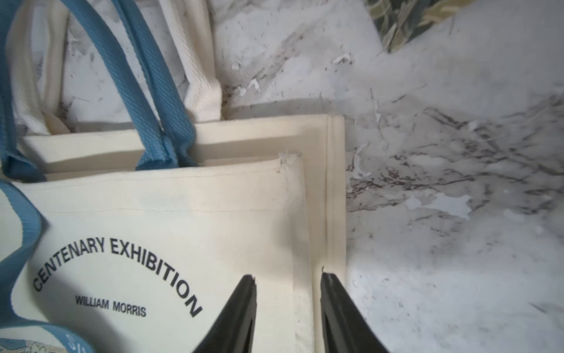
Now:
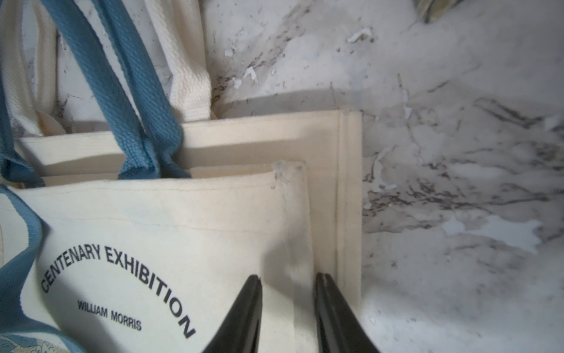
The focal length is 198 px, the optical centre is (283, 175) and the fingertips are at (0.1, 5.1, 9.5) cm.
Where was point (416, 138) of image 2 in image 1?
[384, 136]
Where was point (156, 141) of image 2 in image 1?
[173, 137]
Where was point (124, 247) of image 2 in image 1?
[131, 237]
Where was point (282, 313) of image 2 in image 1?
[283, 279]
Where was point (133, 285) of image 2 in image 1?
[139, 273]
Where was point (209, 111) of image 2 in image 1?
[220, 114]
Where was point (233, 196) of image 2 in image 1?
[244, 180]
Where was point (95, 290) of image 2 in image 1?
[95, 283]
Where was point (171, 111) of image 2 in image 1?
[186, 113]
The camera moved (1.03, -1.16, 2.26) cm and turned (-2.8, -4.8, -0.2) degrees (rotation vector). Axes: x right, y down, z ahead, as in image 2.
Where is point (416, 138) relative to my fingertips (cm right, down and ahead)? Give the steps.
Match in image 1: (384, 136)
Lens distortion: small, but non-square pixels can throw off triangulation
Depth by eye ≈ 9.2 cm
Right of the camera = (x - centre x) × depth / focal length = (416 - 283) × 9.2 / 198 = 6.2 cm
Down from the camera = (y - centre y) × depth / focal length = (138 - 175) × 9.2 / 198 = -1.7 cm
Offset = (right, down, depth) - fingertips = (6.2, -1.7, 9.2) - (0.1, 5.1, 9.5) = (6.1, -6.8, -0.3) cm
Would the fingertips close on that exact spot? no
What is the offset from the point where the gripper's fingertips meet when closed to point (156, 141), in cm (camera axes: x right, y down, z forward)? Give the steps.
Match in image 1: (173, 137)
Lens distortion: small
Corrected for the turn = (173, 137) rotated by (2.8, 4.8, 0.2) degrees = (193, 128)
Shift in x = 193 - 156 = 37 px
Pixels from centre = 193 - 283 = -90 px
Depth = (focal length × move right - pixels from centre × move ahead) / shift = (198 × 1.03 - (-90) × 2.26) / 37 = (203.94 - (-203.4)) / 37 = 407.34 / 37 = 11.0 cm
Right of the camera = (x - centre x) × depth / focal length = (156 - 283) × 11.0 / 198 = -7.1 cm
Down from the camera = (y - centre y) × depth / focal length = (141 - 175) × 11.0 / 198 = -1.9 cm
Offset = (right, down, depth) - fingertips = (-7.1, -1.9, 11.0) - (0.1, 5.1, 9.5) = (-7.2, -7.0, 1.5) cm
Would the fingertips close on that exact spot? no
